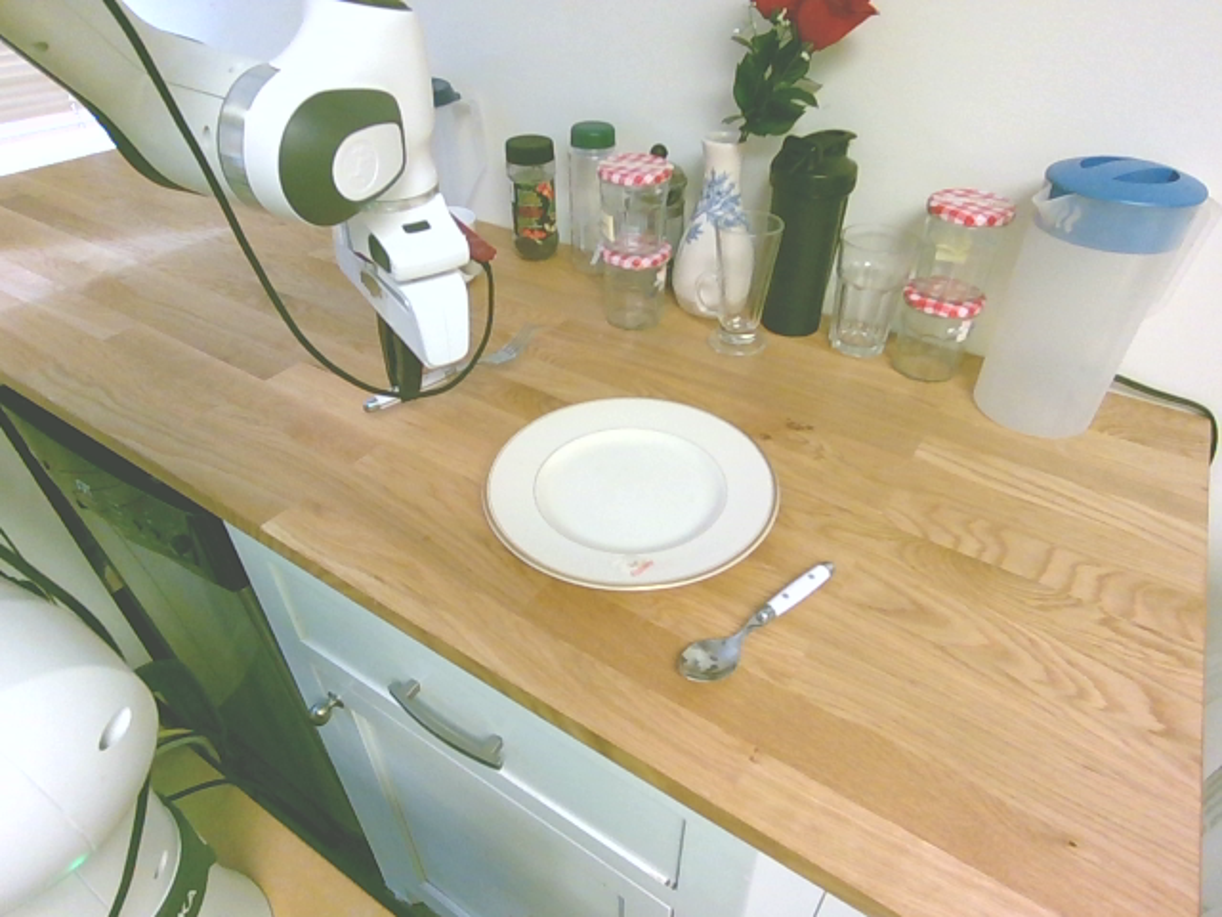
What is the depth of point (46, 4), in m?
0.395
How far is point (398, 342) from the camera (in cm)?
68.8
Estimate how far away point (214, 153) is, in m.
0.480
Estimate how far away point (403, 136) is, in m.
0.526
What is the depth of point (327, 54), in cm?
48.5
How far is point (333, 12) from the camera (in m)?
0.494
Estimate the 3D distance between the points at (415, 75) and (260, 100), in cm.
11.7
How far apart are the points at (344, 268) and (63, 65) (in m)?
0.296
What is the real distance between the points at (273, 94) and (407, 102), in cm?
10.2
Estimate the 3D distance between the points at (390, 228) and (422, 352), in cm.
9.9
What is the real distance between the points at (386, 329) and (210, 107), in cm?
25.3
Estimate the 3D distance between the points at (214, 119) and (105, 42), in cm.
6.4
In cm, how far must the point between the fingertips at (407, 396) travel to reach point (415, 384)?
2.3
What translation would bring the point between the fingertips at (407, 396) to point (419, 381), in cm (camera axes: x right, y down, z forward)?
1.6, -1.3, -1.8
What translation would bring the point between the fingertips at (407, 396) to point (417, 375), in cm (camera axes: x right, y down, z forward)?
1.6, -1.8, -2.6
